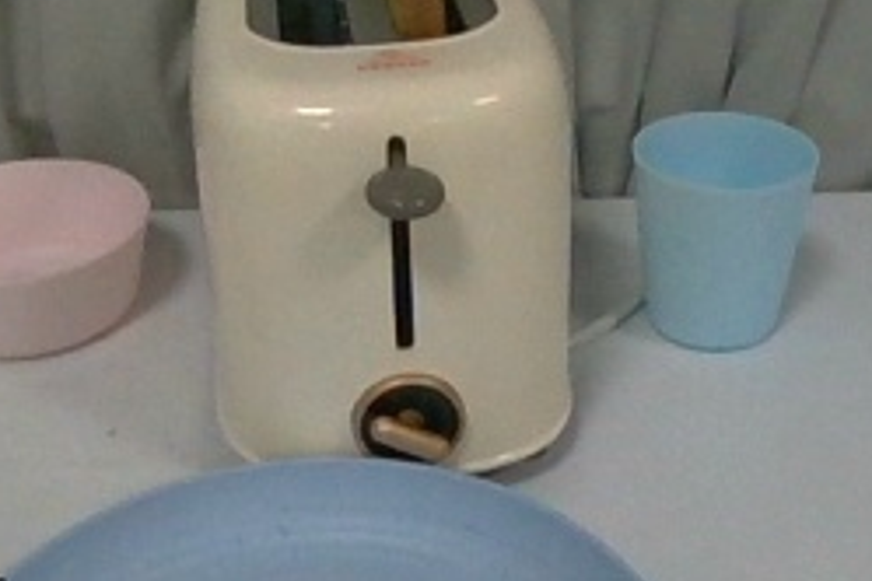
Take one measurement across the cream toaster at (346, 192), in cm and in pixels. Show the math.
Real size ≈ 12.5 cm
Endpoints: (201, 192), (569, 192)
Apparent size = 569 − 201 = 368 px
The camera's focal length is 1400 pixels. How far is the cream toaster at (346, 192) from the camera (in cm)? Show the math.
Depth = focal length × real size ÷ apparent size = 1400 × 12.5 ÷ 368 = 47.6 cm
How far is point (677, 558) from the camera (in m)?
0.487
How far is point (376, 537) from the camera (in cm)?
48.4
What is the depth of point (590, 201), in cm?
71.5
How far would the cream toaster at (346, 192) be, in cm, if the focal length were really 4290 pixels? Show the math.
Depth = focal length × real size ÷ apparent size = 4290 × 12.5 ÷ 368 = 145.7 cm
